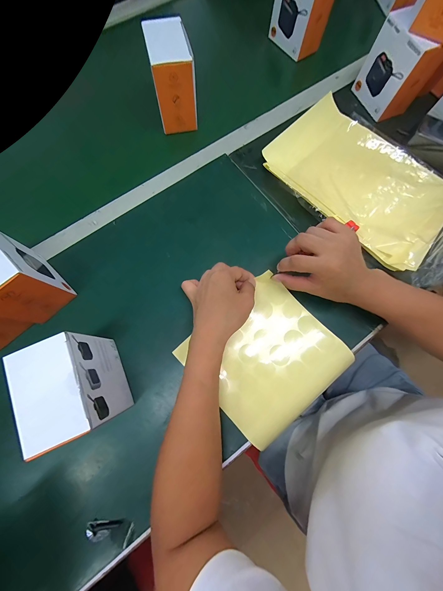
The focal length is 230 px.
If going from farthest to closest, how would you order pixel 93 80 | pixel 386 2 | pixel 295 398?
pixel 93 80
pixel 386 2
pixel 295 398

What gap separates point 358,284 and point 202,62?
730 millimetres

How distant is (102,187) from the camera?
807mm

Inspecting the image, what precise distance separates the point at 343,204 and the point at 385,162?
11.7 cm

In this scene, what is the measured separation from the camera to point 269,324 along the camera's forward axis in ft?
1.148

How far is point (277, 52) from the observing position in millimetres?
512

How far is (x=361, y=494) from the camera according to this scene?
224 mm

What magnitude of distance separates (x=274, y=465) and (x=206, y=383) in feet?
1.057

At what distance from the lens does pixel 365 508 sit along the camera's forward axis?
212 mm

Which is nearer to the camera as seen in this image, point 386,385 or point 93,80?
point 386,385

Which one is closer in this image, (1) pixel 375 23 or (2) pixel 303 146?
(2) pixel 303 146

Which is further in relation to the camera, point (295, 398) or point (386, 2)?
point (386, 2)

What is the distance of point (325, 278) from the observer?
291 mm

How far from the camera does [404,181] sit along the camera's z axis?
403 millimetres

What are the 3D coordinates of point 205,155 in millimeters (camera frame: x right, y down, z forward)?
(-29, -250, 415)

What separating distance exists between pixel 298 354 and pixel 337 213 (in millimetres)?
237

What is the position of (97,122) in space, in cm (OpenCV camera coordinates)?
(-38.0, -53.1, 71.0)

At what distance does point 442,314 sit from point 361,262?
116mm

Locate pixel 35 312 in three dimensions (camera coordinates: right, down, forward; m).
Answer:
(-0.249, 0.023, 0.311)

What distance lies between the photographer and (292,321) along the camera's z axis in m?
0.351

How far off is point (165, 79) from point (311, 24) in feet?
1.082

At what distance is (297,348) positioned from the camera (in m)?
0.343

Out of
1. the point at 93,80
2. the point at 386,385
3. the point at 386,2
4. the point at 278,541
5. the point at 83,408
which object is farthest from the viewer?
the point at 278,541
